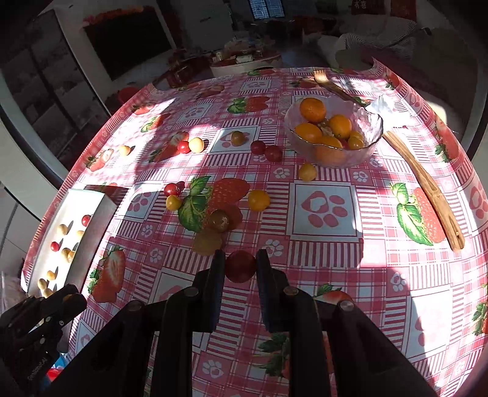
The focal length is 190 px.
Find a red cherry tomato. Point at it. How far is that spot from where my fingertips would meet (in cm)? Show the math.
Where the fingertips would meet: pixel (240, 260), depth ≈ 12.9 cm
Red cherry tomato: pixel (240, 266), depth ≈ 11.3 cm
Forward = object depth - fingertip depth = 11.3 - 12.9 = -1.6 cm
Right of the fingertips ≈ 0.0 cm
Down from the fingertips ≈ -0.1 cm
Total distance = √(forward² + right² + down²) = √((-1.6)² + 0.0² + (-0.1)²) = 1.6 cm
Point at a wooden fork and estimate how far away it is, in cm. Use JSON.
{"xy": [332, 85], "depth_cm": 31.7}
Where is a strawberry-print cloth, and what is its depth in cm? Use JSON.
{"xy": [323, 211], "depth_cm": 17.4}
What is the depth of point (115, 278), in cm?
18.8
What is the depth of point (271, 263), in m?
0.16
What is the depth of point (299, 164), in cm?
21.5
